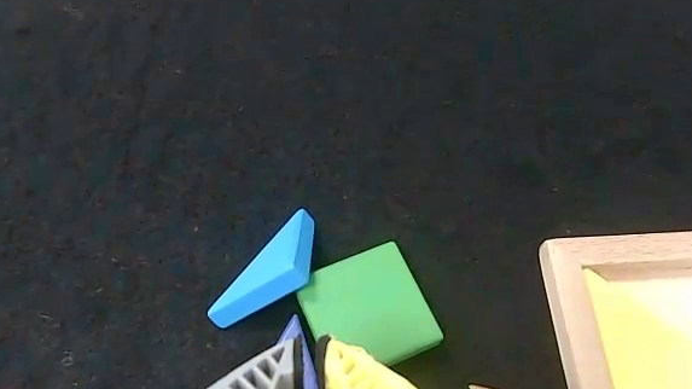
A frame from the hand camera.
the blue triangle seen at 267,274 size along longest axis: 3.9 centimetres.
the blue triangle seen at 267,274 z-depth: 16.4 centimetres.
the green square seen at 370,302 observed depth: 16.7 centimetres.
